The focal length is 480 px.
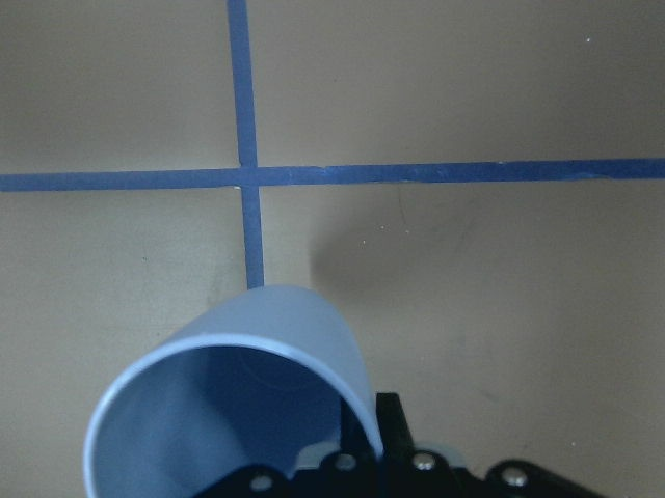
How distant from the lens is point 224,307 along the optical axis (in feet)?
0.58

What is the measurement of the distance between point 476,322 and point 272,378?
112mm

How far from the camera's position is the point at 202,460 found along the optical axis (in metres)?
0.17

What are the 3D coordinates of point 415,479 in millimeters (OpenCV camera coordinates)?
(18, 51, 107)

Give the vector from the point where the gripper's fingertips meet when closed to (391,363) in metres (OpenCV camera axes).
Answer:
(0.020, 0.007, 0.111)

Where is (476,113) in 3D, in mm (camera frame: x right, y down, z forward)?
(69, -67, 237)

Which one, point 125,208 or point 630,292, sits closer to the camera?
point 630,292

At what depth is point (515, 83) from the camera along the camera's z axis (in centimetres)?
23.2

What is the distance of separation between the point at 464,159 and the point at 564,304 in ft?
0.30

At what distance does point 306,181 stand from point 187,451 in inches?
5.59

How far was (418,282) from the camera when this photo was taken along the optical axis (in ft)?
0.85

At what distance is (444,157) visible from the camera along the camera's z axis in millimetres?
244

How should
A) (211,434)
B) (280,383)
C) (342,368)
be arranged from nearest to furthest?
(342,368)
(211,434)
(280,383)

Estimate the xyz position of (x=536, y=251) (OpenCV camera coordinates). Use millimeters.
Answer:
(104, 1, 248)

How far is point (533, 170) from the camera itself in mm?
240

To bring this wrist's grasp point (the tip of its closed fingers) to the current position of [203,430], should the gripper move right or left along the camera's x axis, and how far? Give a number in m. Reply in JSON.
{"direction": "left", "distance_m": 0.061}

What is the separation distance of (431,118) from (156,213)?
15.7 cm

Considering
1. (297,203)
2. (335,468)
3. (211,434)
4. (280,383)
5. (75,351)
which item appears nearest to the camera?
(335,468)

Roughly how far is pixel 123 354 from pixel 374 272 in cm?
16.1

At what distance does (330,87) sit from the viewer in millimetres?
243

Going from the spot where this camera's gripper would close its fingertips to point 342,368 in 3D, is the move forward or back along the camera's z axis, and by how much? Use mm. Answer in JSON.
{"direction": "back", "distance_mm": 26}

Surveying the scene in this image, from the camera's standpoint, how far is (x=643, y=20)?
21.9 centimetres

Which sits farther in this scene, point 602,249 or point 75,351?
point 75,351

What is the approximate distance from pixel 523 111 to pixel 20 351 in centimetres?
32.4

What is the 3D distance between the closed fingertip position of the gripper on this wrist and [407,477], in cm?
5.3

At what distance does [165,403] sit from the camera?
6.64 inches

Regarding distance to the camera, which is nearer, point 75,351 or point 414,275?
point 414,275
